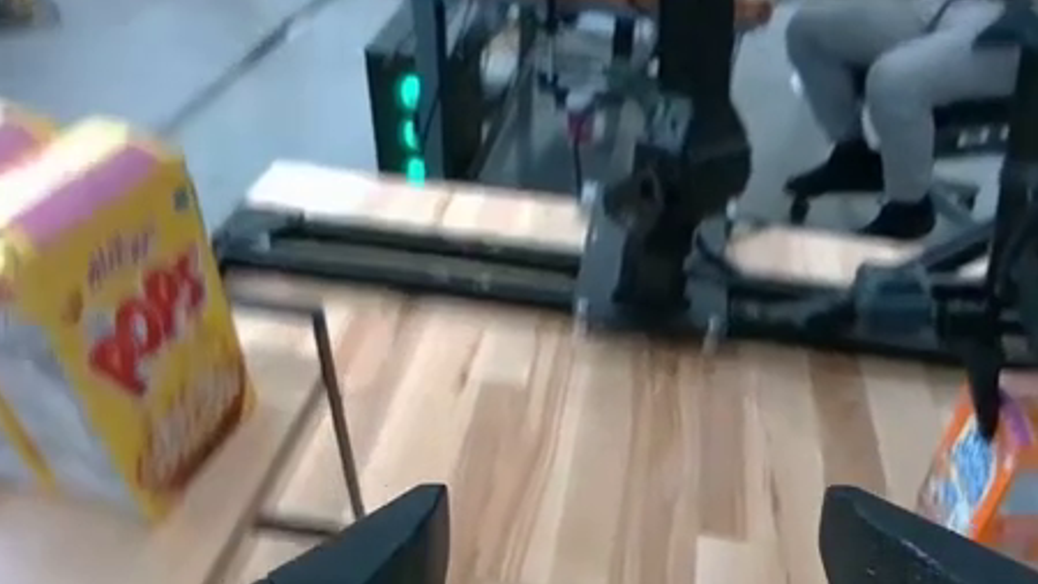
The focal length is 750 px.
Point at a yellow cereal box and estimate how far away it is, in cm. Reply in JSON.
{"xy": [61, 255], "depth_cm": 21.8}
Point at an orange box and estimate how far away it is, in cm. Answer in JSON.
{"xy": [1004, 485], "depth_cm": 40.8}
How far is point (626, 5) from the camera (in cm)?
142.5
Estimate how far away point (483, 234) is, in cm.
69.6
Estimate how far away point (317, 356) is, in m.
0.366
